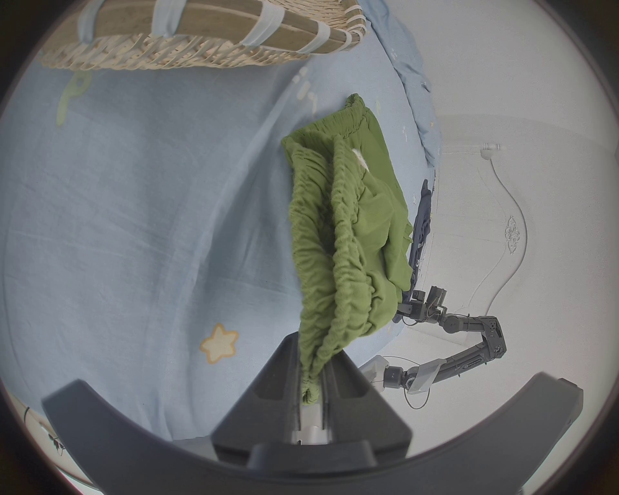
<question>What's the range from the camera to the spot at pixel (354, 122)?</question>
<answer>7 in</answer>
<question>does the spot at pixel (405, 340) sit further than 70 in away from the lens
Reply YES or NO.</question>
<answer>NO</answer>
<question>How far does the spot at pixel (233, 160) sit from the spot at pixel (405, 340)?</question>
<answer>41 in</answer>
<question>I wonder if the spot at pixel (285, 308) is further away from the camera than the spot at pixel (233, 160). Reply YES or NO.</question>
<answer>YES</answer>
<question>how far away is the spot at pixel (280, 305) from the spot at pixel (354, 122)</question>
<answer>9 in</answer>
